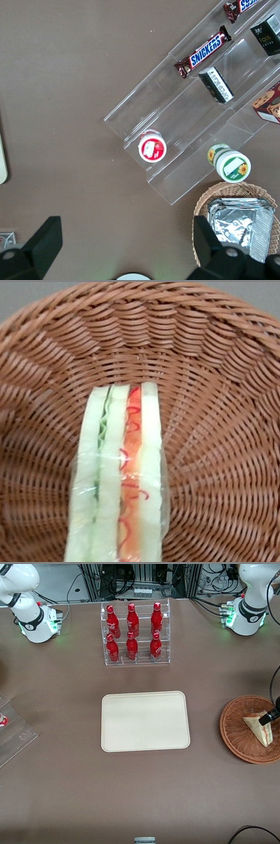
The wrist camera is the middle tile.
Measured point to point, the small triangular white-bread sandwich @ 117,510 and the round reddish-brown woven wicker basket @ 264,457 are 138 millimeters apart.
In this image, the depth of the spot at pixel 45,353 is roughly 253 millimeters.
The estimated depth of the spot at pixel 154,351 from the camera is 276 millimeters.
